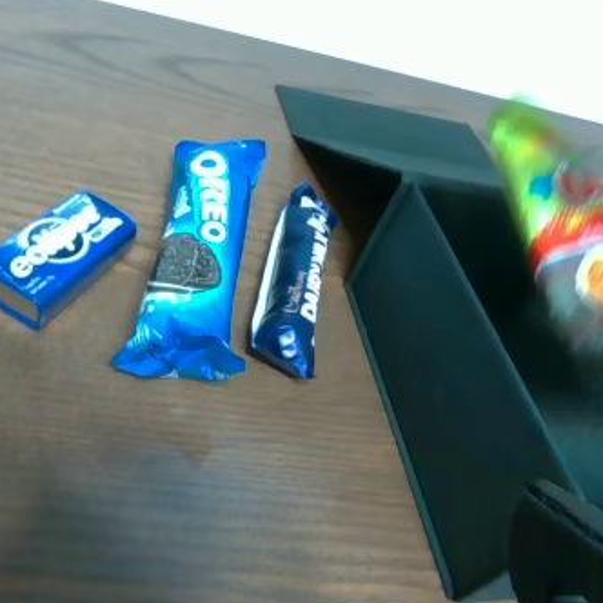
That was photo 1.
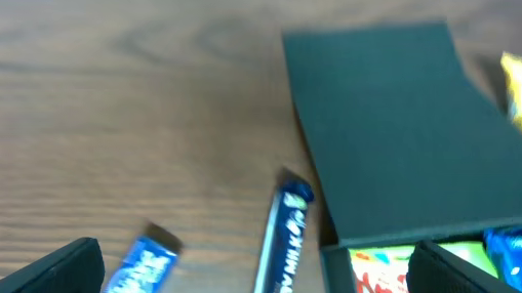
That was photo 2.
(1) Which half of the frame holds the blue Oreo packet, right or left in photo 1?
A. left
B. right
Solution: A
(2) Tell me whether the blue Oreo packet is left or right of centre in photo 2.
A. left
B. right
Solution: A
